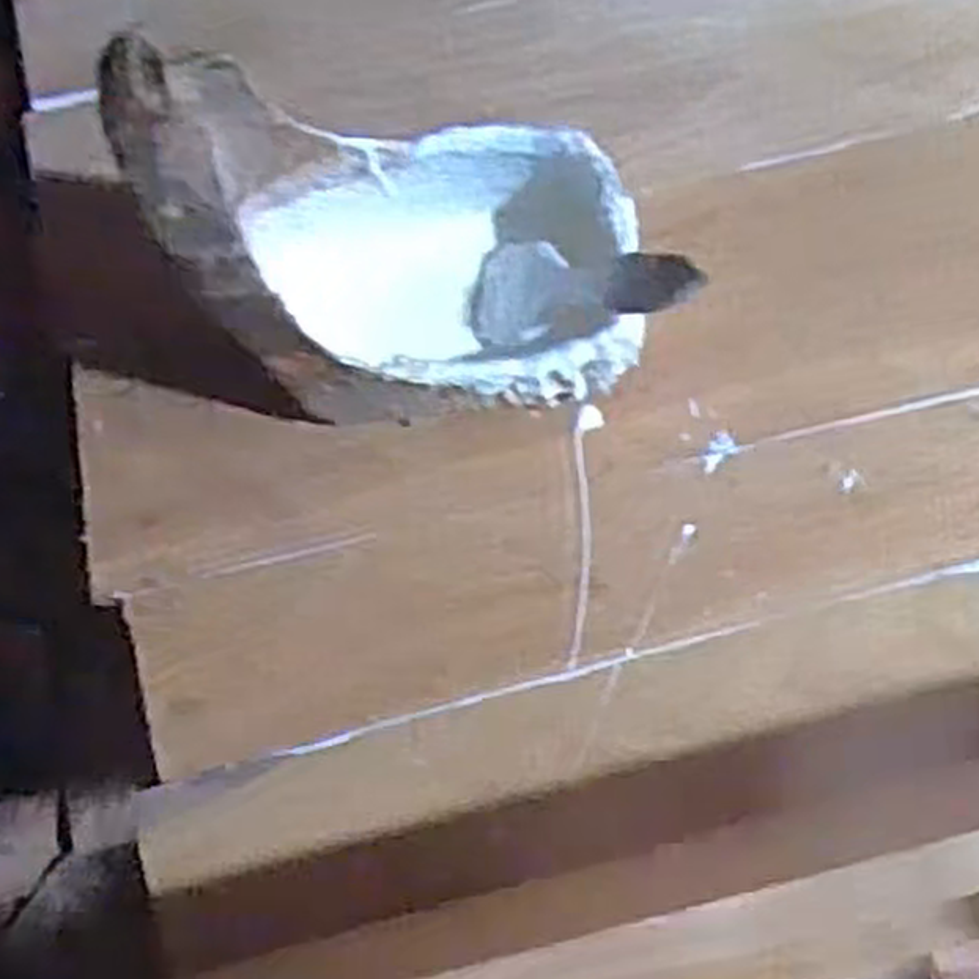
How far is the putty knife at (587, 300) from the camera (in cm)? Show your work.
Edges: (467, 302), (705, 277)
True span parallel to the image plane ≈ 9.7 cm
Apparent span = √((705 - 467)² + (302 - 277)²) = 239 px
Focal length ≈ 1250 px
Depth = focal length × true span / apparent span = 1250 × 9.7 / 239 = 50.7 cm
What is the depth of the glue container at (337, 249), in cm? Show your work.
Edges: (98, 117), (641, 240)
True span parallel to the image plane ≈ 21.0 cm
Apparent span = √((641 - 98)² + (240 - 117)²) = 557 px
Depth = focal length × true span / apparent span = 1250 × 21.0 / 557 = 47.1 cm
